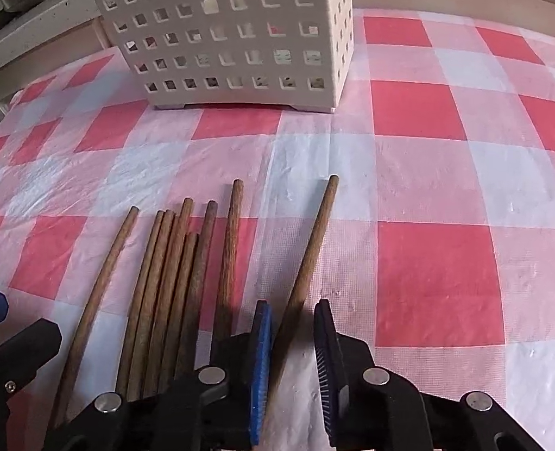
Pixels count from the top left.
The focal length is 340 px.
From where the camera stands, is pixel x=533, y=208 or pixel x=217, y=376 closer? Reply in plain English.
Closer: pixel x=217, y=376
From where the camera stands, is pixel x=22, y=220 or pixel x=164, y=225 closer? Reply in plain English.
Closer: pixel x=164, y=225
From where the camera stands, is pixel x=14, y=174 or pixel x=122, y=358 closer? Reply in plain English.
Closer: pixel x=122, y=358
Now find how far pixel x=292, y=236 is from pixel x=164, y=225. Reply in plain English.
They're about 6.7 cm apart.
